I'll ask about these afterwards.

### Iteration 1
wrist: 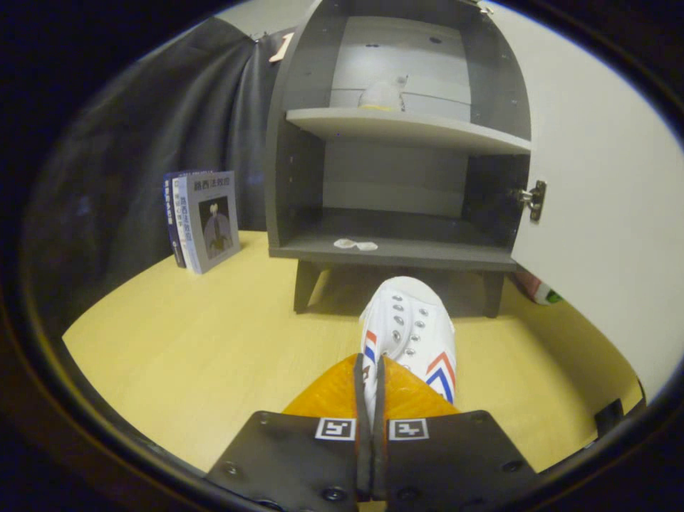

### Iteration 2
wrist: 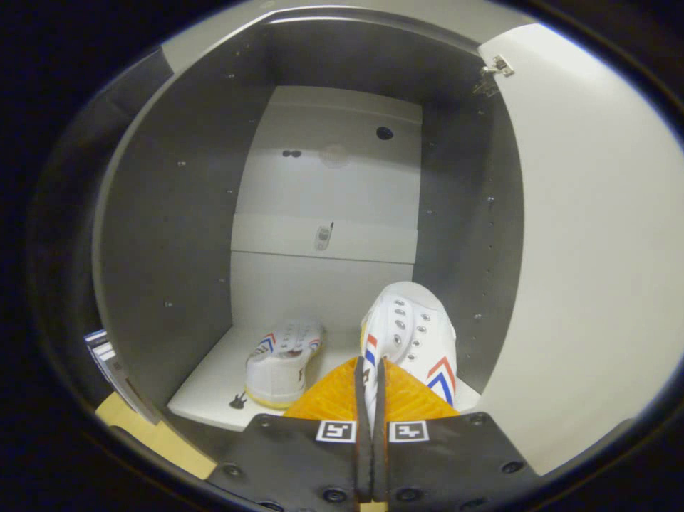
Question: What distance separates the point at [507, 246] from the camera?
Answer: 197 mm

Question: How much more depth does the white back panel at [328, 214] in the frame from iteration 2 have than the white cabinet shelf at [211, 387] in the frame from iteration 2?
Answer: 224 mm

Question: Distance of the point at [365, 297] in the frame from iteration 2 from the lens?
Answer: 424 mm

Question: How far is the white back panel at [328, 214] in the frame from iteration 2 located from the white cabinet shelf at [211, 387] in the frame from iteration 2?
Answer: 358 mm

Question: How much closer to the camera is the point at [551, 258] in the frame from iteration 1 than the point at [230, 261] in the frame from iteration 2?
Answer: 206 mm

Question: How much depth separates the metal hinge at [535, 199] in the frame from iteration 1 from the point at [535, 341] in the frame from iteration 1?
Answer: 34 mm

